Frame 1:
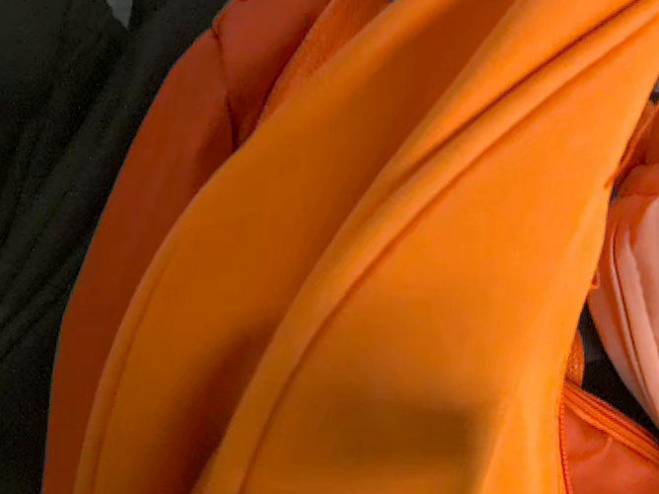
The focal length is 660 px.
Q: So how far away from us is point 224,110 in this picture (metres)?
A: 0.139 metres
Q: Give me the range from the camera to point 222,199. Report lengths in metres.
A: 0.114 metres
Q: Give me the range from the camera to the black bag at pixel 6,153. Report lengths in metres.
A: 0.158 metres
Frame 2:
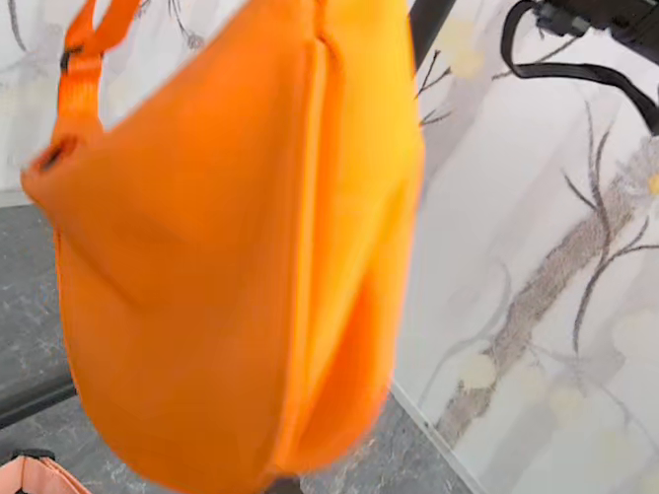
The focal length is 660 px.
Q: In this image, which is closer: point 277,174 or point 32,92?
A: point 277,174
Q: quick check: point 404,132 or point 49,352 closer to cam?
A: point 404,132
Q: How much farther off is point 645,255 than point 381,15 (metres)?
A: 0.467 metres
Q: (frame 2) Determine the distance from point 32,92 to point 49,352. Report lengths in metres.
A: 0.250 metres
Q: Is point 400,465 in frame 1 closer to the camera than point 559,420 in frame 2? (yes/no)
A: yes
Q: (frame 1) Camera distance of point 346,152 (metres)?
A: 0.119 metres
